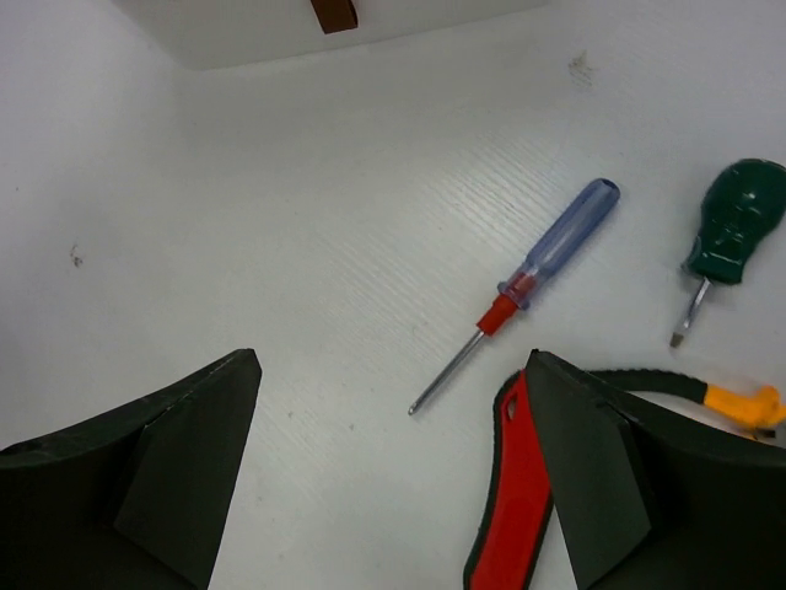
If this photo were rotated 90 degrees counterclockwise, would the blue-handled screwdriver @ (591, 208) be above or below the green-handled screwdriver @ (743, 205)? below
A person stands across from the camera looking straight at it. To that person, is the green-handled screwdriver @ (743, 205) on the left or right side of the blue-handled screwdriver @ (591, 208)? left
